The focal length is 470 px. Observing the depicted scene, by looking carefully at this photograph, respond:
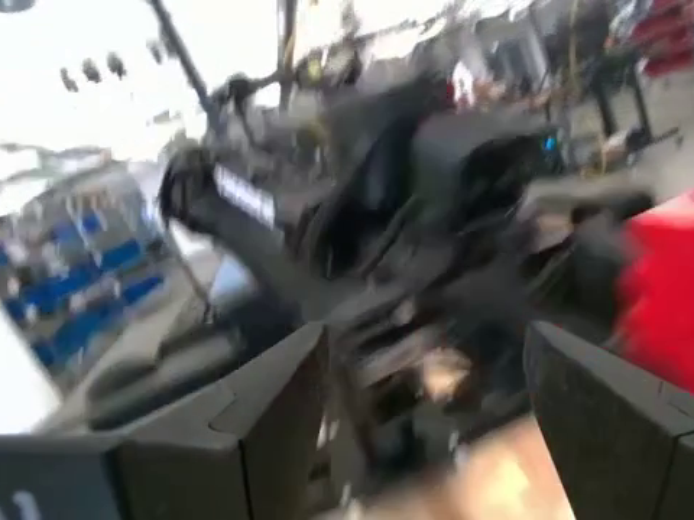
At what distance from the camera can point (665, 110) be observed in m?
4.277

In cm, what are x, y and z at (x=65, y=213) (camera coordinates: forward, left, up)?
(434.3, 247.8, 41.5)

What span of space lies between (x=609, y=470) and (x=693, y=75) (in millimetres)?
5713

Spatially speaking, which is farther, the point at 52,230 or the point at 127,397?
the point at 52,230

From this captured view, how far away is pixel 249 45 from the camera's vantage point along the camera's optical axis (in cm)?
384.6

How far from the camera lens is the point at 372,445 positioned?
1.433 ft

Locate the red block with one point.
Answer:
(687,289)

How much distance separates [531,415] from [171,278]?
488.8 cm

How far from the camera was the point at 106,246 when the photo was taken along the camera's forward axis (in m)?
4.556

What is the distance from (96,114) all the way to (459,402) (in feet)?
15.020

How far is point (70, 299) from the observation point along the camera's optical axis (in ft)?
14.052

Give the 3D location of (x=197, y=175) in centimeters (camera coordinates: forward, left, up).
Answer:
(43.9, 13.5, 7.7)

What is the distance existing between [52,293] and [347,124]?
4.671m

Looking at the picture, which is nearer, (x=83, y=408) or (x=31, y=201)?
(x=83, y=408)

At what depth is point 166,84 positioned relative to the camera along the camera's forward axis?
174.62 inches

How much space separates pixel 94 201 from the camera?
450.3 cm

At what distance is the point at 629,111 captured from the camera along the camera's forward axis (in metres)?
4.080
